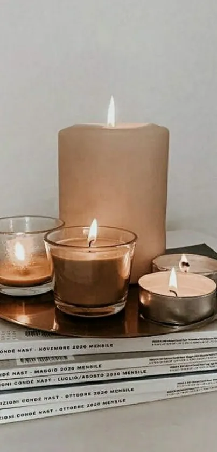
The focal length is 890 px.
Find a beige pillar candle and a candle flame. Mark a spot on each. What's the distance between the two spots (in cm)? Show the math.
Beige pillar candle: pixel (117, 182), depth ≈ 56.1 cm
Candle flame: pixel (111, 113), depth ≈ 57.7 cm
Offset across the image ≈ 4.6 cm
Depth offset = 57.7 - 56.1 = 1.6 cm
Distance = √(offset across the image² + depth offset²) = √(4.6² + 1.6²) = 4.9 cm
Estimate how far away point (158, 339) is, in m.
0.50
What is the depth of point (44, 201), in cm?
73.9
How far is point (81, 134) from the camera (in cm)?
55.8
